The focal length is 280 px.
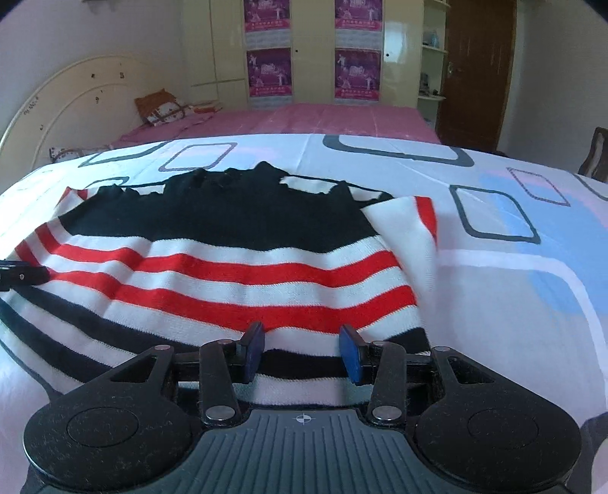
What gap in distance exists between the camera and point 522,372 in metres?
0.131

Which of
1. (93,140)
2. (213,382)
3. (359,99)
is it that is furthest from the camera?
(359,99)

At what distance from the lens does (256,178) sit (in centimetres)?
31.3

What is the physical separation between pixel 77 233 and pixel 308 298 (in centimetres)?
27.3

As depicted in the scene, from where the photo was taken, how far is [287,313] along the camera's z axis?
0.173 m

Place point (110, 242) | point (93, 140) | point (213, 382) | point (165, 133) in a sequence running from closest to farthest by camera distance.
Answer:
1. point (213, 382)
2. point (110, 242)
3. point (93, 140)
4. point (165, 133)

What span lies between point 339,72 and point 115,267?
2.431m

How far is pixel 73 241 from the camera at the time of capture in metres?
0.234

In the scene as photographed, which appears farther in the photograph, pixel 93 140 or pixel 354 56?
pixel 354 56

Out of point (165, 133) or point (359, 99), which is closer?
point (165, 133)

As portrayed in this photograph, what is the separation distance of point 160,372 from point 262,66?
2.577 m

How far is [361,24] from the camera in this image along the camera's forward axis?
1643 mm

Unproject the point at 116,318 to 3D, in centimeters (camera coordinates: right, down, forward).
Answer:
(-12.3, 3.7, 15.4)

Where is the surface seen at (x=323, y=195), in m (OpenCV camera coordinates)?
(0.019, -0.069, 0.285)

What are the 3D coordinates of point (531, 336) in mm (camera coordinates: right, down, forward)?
(164, 53, 150)

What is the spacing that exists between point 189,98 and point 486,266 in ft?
9.026

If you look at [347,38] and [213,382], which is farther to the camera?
[347,38]

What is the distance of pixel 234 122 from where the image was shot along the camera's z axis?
5.153 feet

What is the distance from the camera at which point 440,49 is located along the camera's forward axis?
1.858m

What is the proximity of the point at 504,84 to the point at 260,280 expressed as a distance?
3458 millimetres

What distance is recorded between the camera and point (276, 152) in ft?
1.309

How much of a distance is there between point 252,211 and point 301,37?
2354mm

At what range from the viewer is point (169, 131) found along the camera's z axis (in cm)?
149.9
